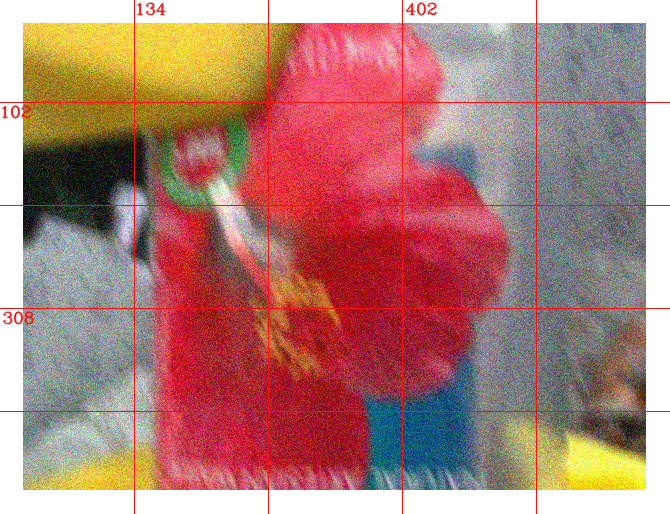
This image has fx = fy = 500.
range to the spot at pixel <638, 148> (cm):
55.4
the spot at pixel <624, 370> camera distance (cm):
42.7
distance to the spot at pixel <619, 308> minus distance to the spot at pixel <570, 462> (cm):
48.4
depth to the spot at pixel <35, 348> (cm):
67.8
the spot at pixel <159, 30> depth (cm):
4.7
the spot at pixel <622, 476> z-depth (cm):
6.8
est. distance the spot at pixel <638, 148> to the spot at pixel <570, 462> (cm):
59.6
